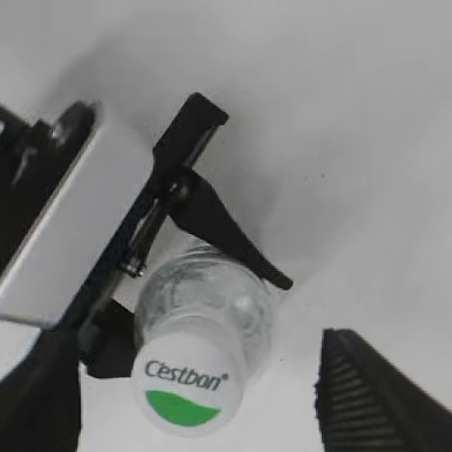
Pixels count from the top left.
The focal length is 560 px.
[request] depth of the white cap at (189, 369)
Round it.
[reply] 0.15m
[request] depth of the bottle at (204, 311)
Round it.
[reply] 0.17m
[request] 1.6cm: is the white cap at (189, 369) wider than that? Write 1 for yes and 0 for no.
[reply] 1
